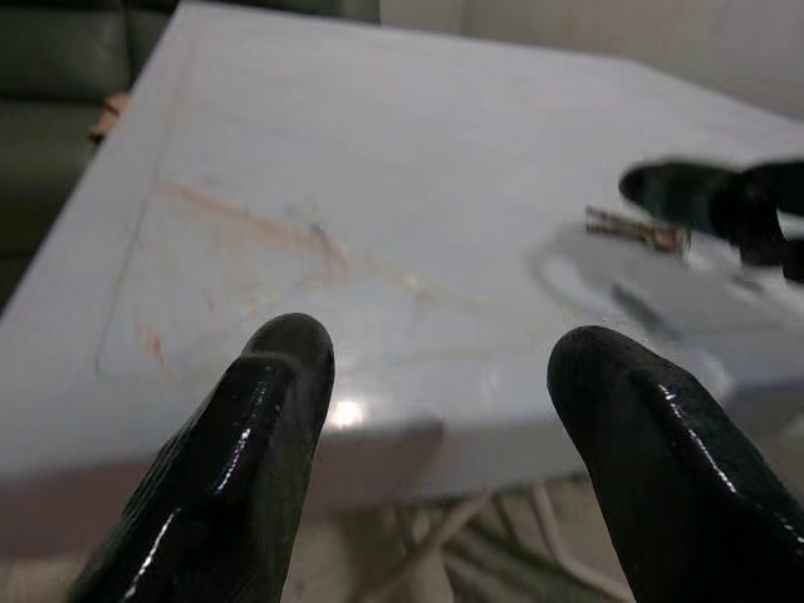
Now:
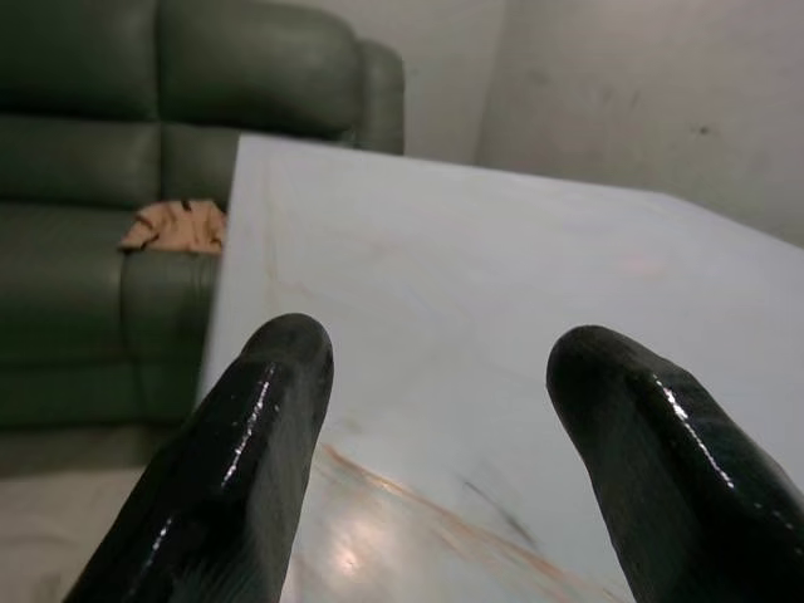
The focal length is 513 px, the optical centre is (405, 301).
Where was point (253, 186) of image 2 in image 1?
[180, 41]
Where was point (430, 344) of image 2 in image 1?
[302, 146]
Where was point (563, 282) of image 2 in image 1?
[467, 111]
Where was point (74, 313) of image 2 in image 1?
[54, 200]
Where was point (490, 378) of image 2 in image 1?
[348, 168]
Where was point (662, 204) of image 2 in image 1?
[622, 60]
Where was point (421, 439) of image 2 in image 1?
[259, 198]
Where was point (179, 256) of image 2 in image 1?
hidden
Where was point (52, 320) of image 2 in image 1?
[33, 208]
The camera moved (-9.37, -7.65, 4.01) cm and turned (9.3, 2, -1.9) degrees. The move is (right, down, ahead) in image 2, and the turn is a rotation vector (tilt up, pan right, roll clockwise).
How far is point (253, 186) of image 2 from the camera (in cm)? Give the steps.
Same point in image 1: (180, 41)
Lens distortion: small
Corrected for the turn = (180, 41) rotated by (-9.3, -2, 1.9) degrees = (181, 128)
Disparity in x = 181 − 253 = -72 px
Pixels from centre = 181 − 405 = -224 px
Depth = (focal length × move right − pixels from centre × move ahead) ÷ disparity = (513 × (-9.37) − (-224) × 4.01) ÷ (-72) = (-4806.81 − (-898.24)) ÷ (-72) = -3908.57 ÷ (-72) = 54.3 cm
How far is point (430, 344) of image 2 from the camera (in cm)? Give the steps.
Same point in image 1: (302, 146)
Lens distortion: small
Corrected for the turn = (302, 146) rotated by (-9.3, -2, 1.9) degrees = (291, 229)
Disparity in x = 291 − 430 = -139 px
Pixels from centre = 291 − 405 = -114 px
Depth = (focal length × move right − pixels from centre × move ahead) ÷ disparity = (513 × (-9.37) − (-114) × 4.01) ÷ (-139) = (-4806.81 − (-457.14)) ÷ (-139) = -4349.67 ÷ (-139) = 31.3 cm
